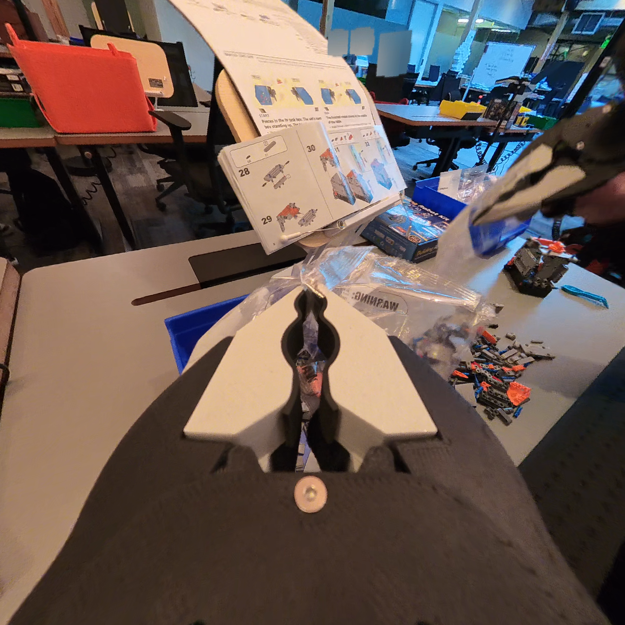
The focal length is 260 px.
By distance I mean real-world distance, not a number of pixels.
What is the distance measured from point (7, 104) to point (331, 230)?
1.69 m

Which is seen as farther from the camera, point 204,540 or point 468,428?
point 468,428

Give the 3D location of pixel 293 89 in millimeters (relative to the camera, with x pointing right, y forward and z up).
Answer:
(-27, 368, 313)

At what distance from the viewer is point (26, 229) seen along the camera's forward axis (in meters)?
1.58

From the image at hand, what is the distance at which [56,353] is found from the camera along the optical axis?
37.6 centimetres

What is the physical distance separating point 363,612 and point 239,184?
1.133ft

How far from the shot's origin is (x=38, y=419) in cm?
31.3

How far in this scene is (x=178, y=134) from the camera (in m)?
1.15

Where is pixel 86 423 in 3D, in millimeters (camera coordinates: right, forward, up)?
(-273, 317, -133)

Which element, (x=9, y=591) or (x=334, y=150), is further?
(x=334, y=150)

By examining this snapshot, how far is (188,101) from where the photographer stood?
1825mm

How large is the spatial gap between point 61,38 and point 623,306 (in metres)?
5.91

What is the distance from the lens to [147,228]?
195.2cm

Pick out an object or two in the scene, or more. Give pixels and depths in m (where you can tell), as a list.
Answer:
- open instruction booklet [304,183]: 0.338 m
- blue bin [200,325]
- clear plastic bag [388,287]
- kit box [405,233]: 0.634 m
- partly built model [537,267]: 0.597 m

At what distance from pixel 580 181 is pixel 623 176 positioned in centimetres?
5.3

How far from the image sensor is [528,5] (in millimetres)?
4932

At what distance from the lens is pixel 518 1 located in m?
4.95

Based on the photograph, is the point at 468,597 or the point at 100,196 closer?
the point at 468,597
